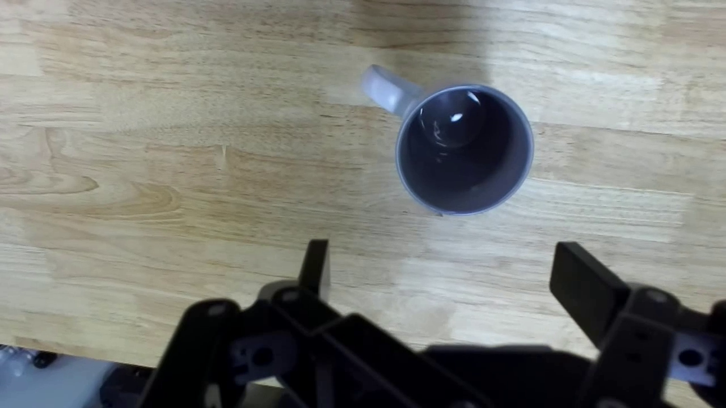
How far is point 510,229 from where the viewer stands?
41.1cm

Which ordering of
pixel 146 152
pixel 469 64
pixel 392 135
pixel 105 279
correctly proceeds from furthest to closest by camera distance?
1. pixel 105 279
2. pixel 146 152
3. pixel 392 135
4. pixel 469 64

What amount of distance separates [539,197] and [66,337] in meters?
0.624

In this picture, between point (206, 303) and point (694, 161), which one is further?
point (694, 161)

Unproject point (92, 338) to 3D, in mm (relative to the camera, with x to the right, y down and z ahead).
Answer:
(-367, 178, 559)

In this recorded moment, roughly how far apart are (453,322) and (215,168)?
30.6 cm

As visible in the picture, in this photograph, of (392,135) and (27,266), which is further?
(27,266)

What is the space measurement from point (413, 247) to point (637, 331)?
13.42 inches

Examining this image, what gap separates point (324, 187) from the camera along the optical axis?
41.8 centimetres

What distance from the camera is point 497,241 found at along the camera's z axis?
418mm

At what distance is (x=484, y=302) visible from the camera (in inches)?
17.71

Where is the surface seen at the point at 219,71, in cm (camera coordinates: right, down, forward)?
(-13.5, -12.5, 38.4)

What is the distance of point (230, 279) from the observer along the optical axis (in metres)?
0.482

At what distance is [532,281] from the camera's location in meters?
0.432

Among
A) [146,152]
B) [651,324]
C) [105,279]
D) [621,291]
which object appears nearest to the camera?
[651,324]

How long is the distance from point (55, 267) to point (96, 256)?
6.5 cm

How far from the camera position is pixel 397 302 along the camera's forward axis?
18.32 inches

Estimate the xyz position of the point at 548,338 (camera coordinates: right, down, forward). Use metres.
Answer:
(0.202, 0.146, 0.460)

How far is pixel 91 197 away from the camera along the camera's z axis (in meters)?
0.461

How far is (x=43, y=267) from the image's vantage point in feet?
1.692

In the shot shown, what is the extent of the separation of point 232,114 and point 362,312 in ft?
0.842

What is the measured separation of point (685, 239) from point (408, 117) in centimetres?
32.0
